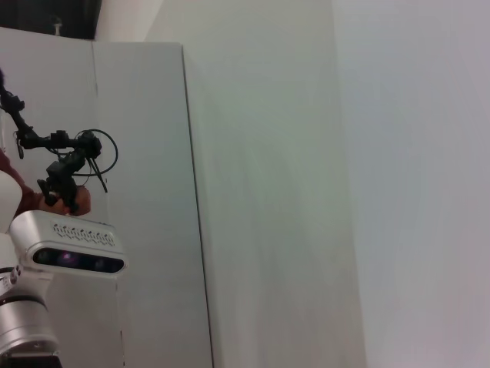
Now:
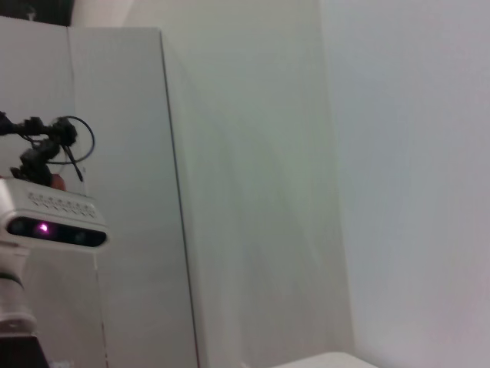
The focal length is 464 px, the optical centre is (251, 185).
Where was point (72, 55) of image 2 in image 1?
[96, 70]
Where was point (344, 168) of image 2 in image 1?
[357, 191]
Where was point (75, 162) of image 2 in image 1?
[100, 173]
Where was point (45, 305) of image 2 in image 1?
[66, 312]
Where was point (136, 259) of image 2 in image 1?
[155, 269]
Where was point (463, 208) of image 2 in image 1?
[473, 237]
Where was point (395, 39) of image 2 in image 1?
[408, 68]
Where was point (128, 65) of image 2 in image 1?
[149, 80]
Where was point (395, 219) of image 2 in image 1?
[407, 244]
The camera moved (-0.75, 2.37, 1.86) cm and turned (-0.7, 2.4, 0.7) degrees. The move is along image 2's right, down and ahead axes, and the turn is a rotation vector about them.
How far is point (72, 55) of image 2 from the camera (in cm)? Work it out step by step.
In image 1: (96, 70)
Lens distortion: small
Without the rotation = (96, 70) rotated by (0.7, -2.4, -0.7) degrees = (72, 64)
Parallax in y = 64 - 55 = 9 px, too small to triangulate
Depth by eye ≈ 156.5 cm
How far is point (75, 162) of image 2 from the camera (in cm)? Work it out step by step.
In image 1: (100, 173)
Lens distortion: small
Without the rotation = (100, 173) rotated by (0.7, -2.4, -0.7) degrees = (78, 169)
Parallax in y = 169 - 162 = 7 px, too small to triangulate
Depth by eye ≈ 155.5 cm
